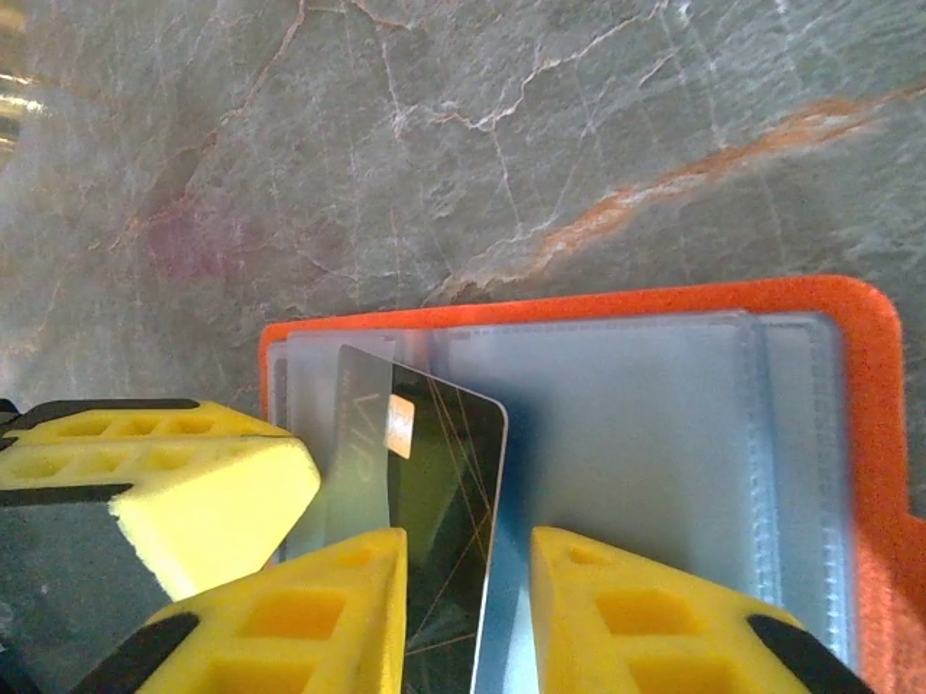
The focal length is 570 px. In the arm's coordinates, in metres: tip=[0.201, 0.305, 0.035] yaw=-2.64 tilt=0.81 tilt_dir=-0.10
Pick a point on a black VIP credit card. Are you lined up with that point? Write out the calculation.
Black VIP credit card: pixel (443, 479)
Spot straight below the gripper: (499, 541)
Error right in the picture ≈ -0.014 m
Error up in the picture ≈ 0.009 m
Picture right, in the arm's axes = (cos(yaw), sin(yaw)) = (cos(-2.64), sin(-2.64)) = (-0.877, -0.481)
Picture up, in the arm's axes = (-sin(yaw), cos(yaw)) = (0.481, -0.877)
Move = error right * picture right + error up * picture up = -0.014 * (-0.877, -0.481) + 0.009 * (0.481, -0.877) = (0.017, -0.001) m
Target = tip + move = (0.201, 0.305) + (0.017, -0.001) = (0.218, 0.304) m
Length of the move = sqrt(0.017^2 + (-0.001)^2) = 0.017 m
Lined up (within 0.02 m)? 0.017 < 0.02, so yes
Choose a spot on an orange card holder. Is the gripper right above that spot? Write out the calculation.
Orange card holder: pixel (579, 300)
Spot straight below the gripper: (499, 541)
Error right in the picture ≈ 0.009 m
Error up in the picture ≈ 0.042 m
Picture right, in the arm's axes = (cos(yaw), sin(yaw)) = (cos(-2.64), sin(-2.64)) = (-0.877, -0.481)
Picture up, in the arm's axes = (-sin(yaw), cos(yaw)) = (0.481, -0.877)
Move = error right * picture right + error up * picture up = 0.009 * (-0.877, -0.481) + 0.042 * (0.481, -0.877) = (0.012, -0.041) m
Target = tip + move = (0.201, 0.305) + (0.012, -0.041) = (0.213, 0.264) m
Length of the move = sqrt(0.012^2 + (-0.041)^2) = 0.043 m
Lined up (within 0.02 m)? 0.043 >= 0.02, so no
